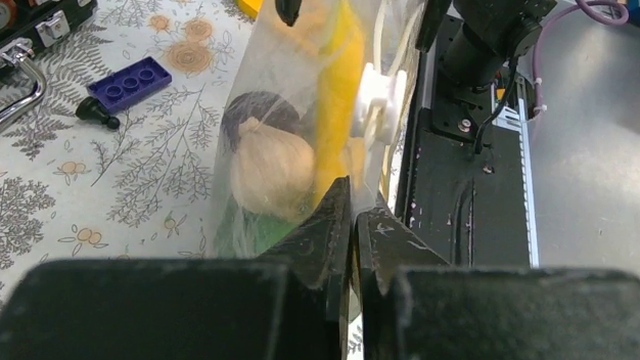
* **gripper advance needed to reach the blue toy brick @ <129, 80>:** 210 mm.
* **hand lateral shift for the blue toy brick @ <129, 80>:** Left by 209 mm.
